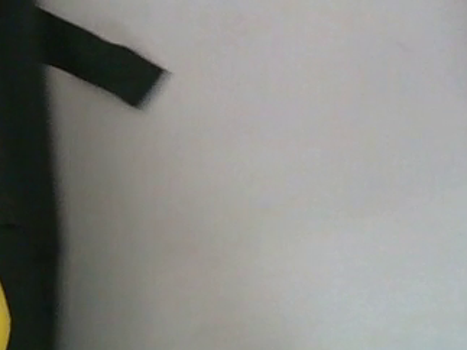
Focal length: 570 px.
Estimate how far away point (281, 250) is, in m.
0.24
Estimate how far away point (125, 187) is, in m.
0.27
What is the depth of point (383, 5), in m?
0.29
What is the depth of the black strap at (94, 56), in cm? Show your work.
Real size: about 2.4 cm
Edge pixels: (83, 80), (103, 39)
Size in the image = sqrt((103 - 83)^2 + (80 - 39)^2) = 46 px
Distance = focal length * real size / size in the image = 570 * 2.4 / 46 = 29.7 cm
